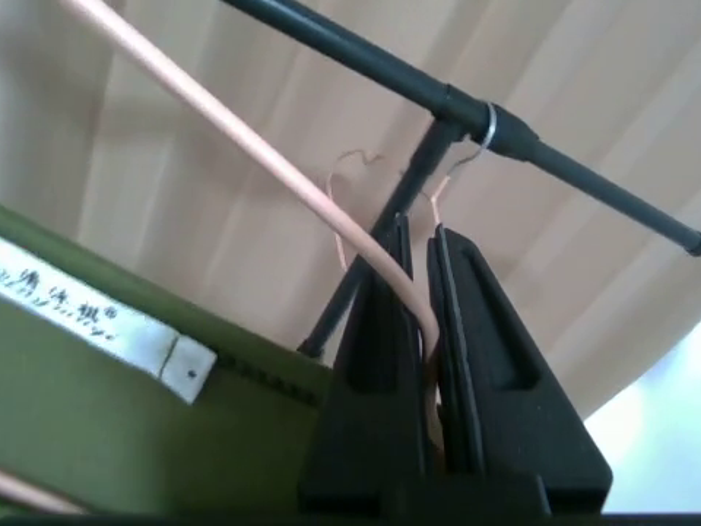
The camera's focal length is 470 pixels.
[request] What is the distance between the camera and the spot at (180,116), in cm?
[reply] Approximately 61.5 cm.
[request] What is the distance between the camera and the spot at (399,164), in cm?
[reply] Approximately 69.2 cm.
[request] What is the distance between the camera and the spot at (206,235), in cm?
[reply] Approximately 73.4 cm.
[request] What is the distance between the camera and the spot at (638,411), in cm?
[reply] Approximately 90.9 cm.
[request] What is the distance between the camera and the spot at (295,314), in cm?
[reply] Approximately 86.8 cm.
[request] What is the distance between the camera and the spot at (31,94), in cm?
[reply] Approximately 57.8 cm.
